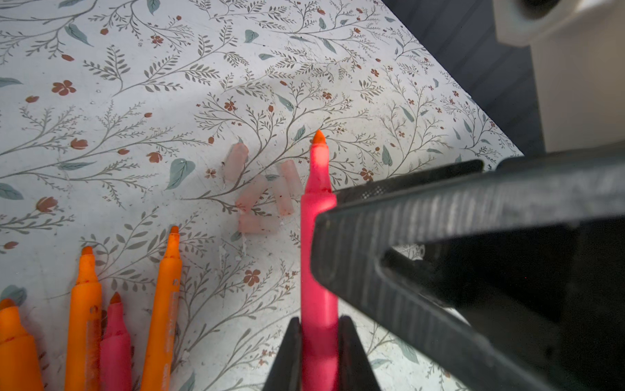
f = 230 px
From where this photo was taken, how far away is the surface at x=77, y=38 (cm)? About 23.8 cm from the camera.
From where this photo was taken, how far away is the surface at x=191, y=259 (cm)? About 19.0 cm from the camera.
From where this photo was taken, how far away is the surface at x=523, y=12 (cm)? About 7.4 cm from the camera.
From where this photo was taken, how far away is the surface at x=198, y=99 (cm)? About 25.5 cm from the camera.
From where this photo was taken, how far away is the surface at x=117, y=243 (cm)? About 17.9 cm from the camera.
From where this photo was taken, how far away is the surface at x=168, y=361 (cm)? About 15.3 cm from the camera.
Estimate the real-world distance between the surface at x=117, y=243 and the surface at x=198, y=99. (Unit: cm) The distance is about 15.4 cm.
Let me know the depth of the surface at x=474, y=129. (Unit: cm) Looks like 42.9 cm.
